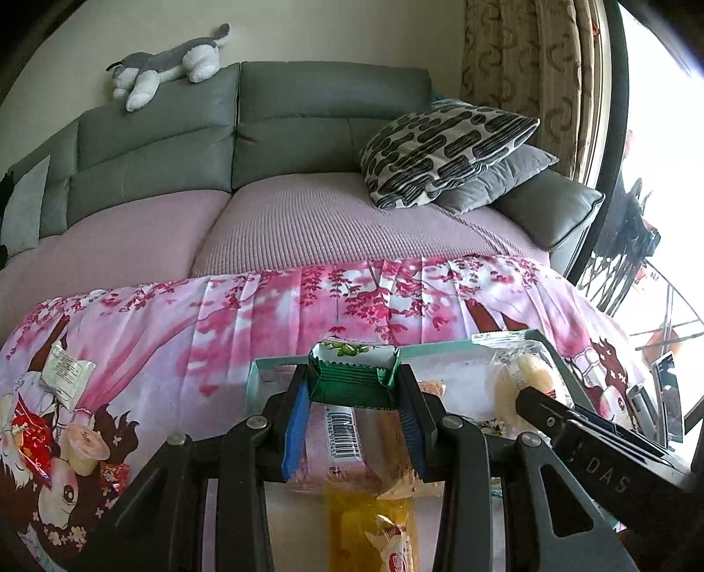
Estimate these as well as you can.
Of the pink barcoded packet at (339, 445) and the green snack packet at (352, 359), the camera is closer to the green snack packet.
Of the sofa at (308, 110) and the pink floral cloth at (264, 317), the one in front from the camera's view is the pink floral cloth.
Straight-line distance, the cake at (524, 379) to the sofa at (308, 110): 38.9 in.
